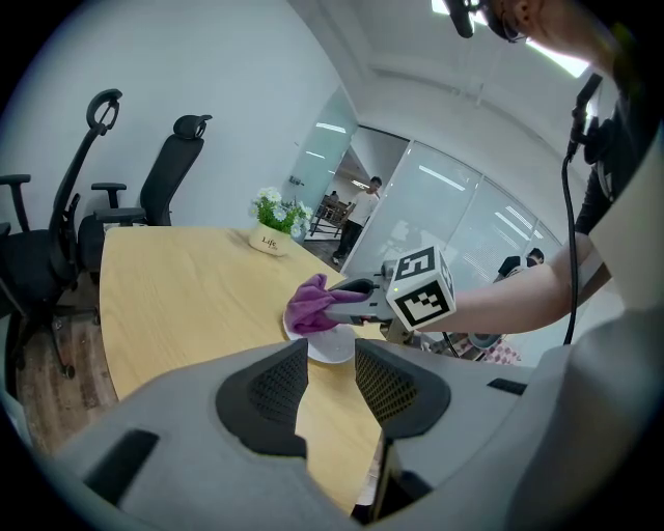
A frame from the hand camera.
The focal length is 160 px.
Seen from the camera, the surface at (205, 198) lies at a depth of 108 cm.
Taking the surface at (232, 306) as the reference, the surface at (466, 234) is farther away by 149 cm.
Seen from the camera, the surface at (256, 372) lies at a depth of 6 cm.
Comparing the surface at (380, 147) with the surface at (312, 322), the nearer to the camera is the surface at (312, 322).
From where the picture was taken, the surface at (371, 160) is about 247 cm away.
